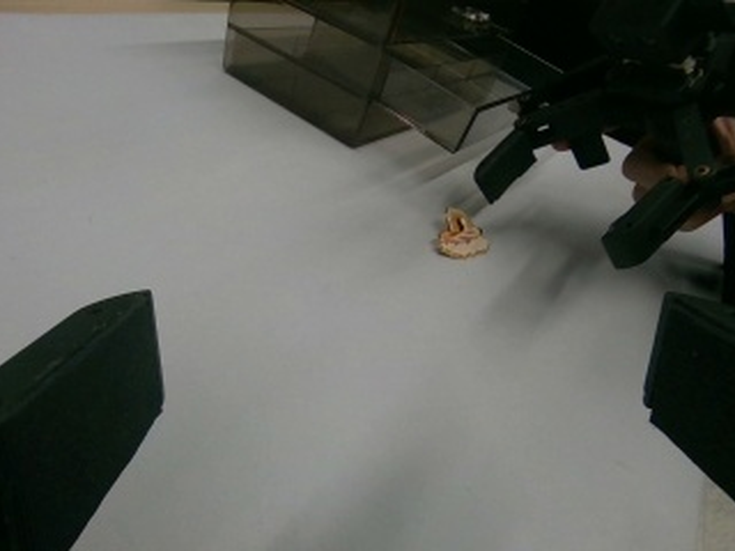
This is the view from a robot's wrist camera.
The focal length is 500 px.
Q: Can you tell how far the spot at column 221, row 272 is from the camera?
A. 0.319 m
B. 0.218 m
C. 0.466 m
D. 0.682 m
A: B. 0.218 m
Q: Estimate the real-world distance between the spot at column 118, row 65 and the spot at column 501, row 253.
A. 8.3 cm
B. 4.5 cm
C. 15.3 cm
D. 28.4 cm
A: D. 28.4 cm
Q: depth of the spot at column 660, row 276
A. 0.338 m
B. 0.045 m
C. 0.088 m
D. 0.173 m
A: A. 0.338 m
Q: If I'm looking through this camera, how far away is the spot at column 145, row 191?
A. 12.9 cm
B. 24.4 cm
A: B. 24.4 cm
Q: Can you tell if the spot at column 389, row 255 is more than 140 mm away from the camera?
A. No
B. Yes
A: B. Yes
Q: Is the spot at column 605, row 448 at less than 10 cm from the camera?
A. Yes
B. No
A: B. No
